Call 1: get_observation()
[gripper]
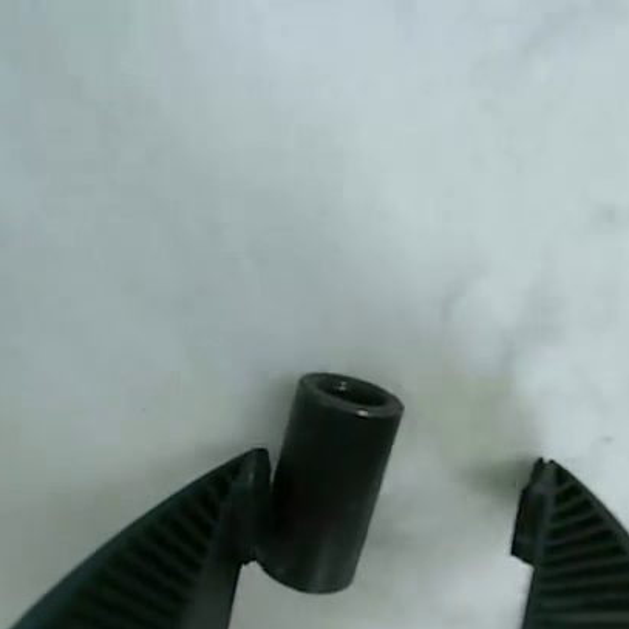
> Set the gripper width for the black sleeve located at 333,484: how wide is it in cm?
2.0
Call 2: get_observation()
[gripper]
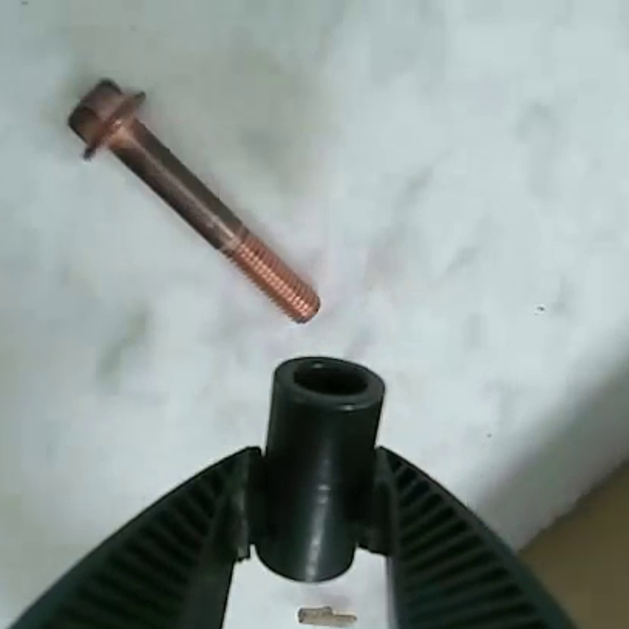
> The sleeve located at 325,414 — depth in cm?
11.9
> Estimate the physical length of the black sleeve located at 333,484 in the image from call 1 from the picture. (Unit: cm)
4.2
